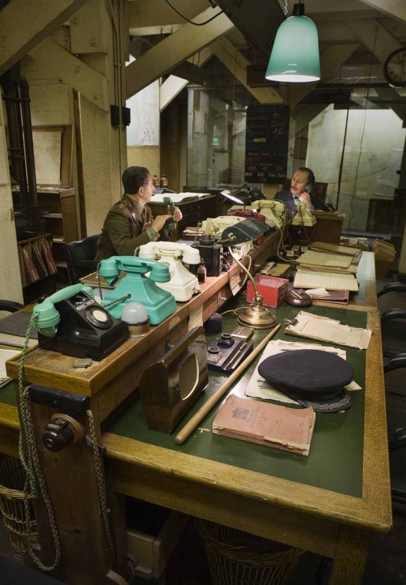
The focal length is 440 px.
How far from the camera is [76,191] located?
6.05 meters

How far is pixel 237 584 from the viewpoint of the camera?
4.96 feet

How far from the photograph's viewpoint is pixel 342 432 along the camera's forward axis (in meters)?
1.34

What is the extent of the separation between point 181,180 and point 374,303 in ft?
21.4

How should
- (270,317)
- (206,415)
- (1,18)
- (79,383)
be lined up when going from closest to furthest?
(79,383) → (206,415) → (270,317) → (1,18)

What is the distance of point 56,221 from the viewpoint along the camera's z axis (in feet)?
18.0

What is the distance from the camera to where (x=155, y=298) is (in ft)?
4.76

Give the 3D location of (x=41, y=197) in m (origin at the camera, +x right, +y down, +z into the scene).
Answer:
(-2.02, -1.19, 5.48)

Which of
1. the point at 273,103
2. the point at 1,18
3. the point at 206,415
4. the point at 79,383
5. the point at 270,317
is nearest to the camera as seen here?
the point at 79,383

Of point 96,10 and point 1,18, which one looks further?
point 96,10

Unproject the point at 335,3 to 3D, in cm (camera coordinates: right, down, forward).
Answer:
(154, -336, 508)

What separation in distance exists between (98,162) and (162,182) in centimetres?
216

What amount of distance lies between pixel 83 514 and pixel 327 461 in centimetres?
70

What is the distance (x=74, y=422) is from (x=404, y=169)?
6.98 metres

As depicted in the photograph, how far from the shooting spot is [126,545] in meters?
1.40

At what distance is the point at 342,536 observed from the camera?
1.09m

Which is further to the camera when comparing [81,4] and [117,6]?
[117,6]

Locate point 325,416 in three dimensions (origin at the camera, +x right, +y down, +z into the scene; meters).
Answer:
(0.40, 0.40, 1.42)

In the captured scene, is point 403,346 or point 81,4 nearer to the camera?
point 81,4

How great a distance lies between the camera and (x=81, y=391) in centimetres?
112

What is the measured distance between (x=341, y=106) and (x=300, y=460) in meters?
6.90

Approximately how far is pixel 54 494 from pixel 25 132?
13.6ft

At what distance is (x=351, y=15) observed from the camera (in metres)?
5.43
